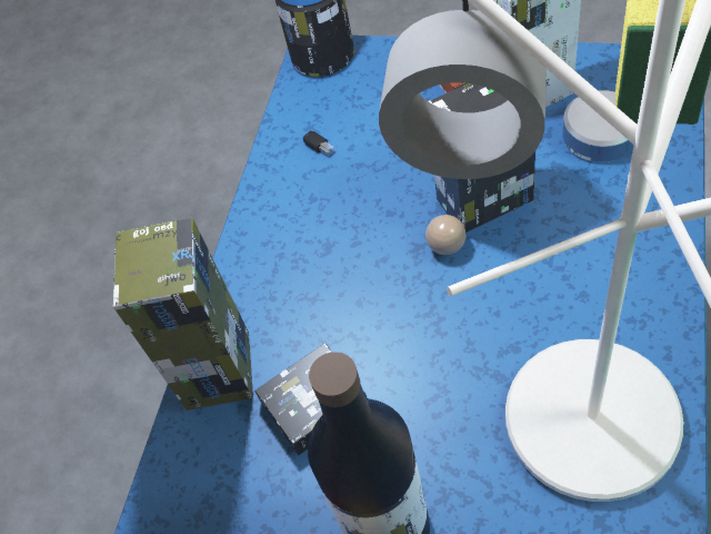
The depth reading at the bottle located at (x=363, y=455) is 58.7 centimetres.
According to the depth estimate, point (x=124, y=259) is 73.6 centimetres from the camera.
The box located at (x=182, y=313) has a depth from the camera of 73.2 centimetres.
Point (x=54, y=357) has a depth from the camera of 175.9 centimetres.
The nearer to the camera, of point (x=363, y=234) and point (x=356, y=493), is point (x=356, y=493).
